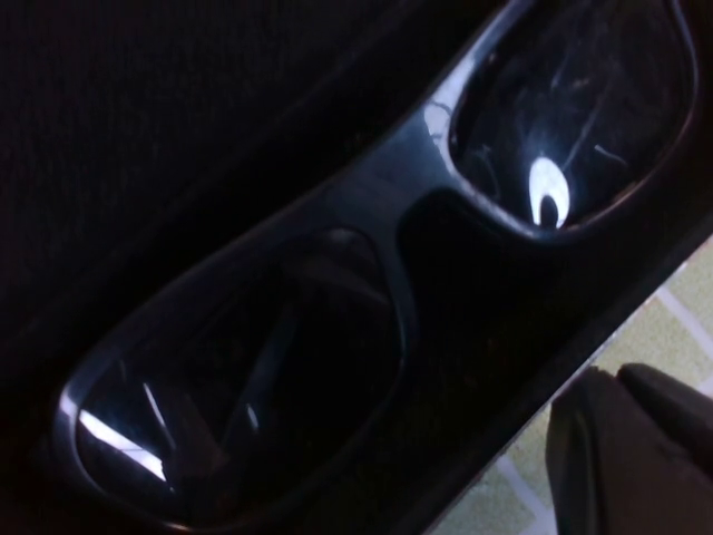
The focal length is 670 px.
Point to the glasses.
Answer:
(391,212)

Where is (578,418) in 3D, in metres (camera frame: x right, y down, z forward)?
(0.033, 0.020, 0.098)

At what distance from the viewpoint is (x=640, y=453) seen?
8.4cm

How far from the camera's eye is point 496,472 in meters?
0.118

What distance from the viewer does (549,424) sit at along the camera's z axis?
0.116 m

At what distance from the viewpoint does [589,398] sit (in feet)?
0.326

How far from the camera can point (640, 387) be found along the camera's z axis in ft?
0.336

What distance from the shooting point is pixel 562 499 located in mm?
106

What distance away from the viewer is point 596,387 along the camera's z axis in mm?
102

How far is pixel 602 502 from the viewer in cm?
7.4
